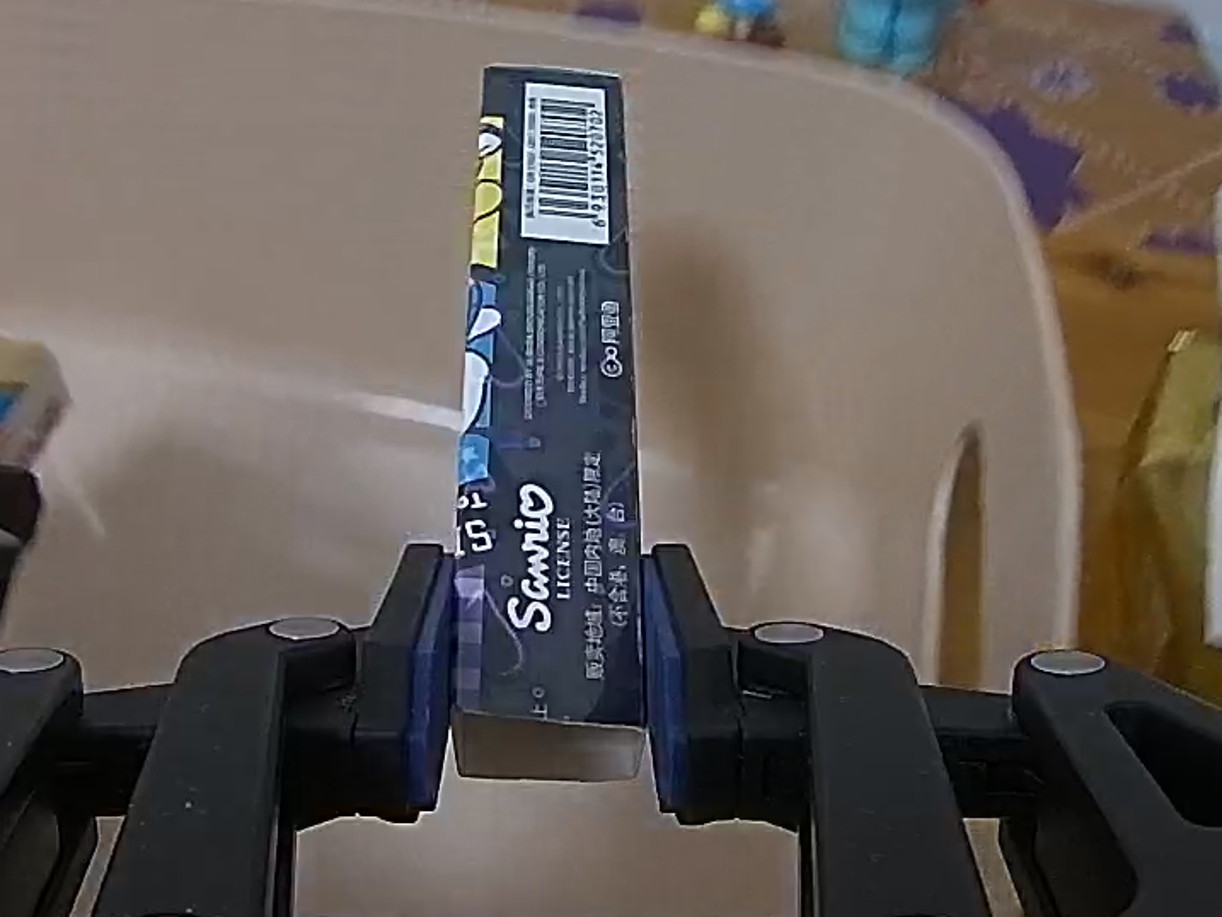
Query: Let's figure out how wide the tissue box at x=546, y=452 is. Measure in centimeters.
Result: About 1.9 cm, judging by the image.
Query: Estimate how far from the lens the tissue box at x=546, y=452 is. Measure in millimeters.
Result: It's 143 mm away.
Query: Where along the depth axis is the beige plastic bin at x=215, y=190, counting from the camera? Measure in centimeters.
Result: About 30.8 cm.
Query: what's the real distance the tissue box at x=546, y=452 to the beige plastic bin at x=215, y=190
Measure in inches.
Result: That's roughly 7.5 in.
